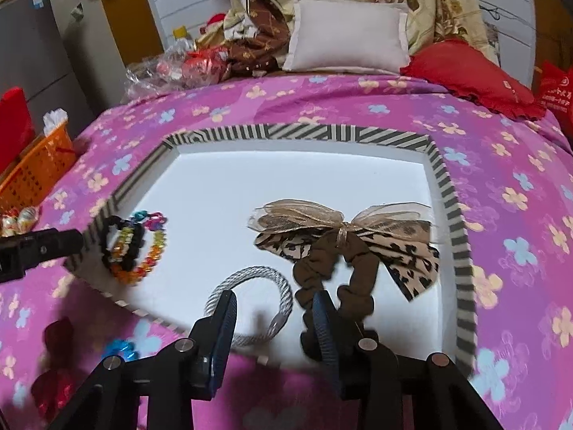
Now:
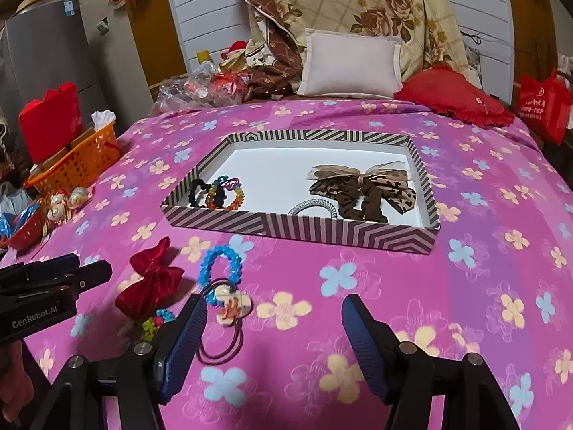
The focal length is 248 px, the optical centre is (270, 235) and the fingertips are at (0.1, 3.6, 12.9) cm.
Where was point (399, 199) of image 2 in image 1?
[409, 271]
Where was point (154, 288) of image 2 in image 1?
[56, 389]
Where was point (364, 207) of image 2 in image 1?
[342, 298]
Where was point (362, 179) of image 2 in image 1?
[345, 235]
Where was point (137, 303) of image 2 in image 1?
[43, 404]
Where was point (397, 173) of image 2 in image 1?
[413, 227]
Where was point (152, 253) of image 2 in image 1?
[57, 333]
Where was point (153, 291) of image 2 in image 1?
[55, 394]
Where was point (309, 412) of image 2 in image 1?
out of view
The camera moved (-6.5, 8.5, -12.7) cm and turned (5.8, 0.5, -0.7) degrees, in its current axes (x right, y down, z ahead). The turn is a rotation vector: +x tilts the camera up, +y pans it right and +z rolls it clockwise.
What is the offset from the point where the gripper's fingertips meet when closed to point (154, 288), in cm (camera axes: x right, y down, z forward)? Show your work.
In image 1: (56, 389)
Lens distortion: too large to triangulate
Estimated depth ≈ 22.9 cm
Right of the camera ≈ -11.9 cm
Down from the camera ≈ 5.3 cm
Offset = (right, down, depth) − fingertips = (-11.9, 5.3, 22.9) − (0.1, 3.6, 12.9) = (-12.0, 1.7, 10.0) cm
Is that point where the fingertips would close? no
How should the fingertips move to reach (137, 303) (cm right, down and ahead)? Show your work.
In image 1: (43, 404)
Lens distortion: too large to triangulate
Estimated depth ≈ 21.3 cm
Right of the camera ≈ -13.2 cm
Down from the camera ≈ 6.7 cm
Offset = (right, down, depth) − fingertips = (-13.2, 6.7, 21.3) − (0.1, 3.6, 12.9) = (-13.3, 3.1, 8.4) cm
Is that point where the fingertips would close? no
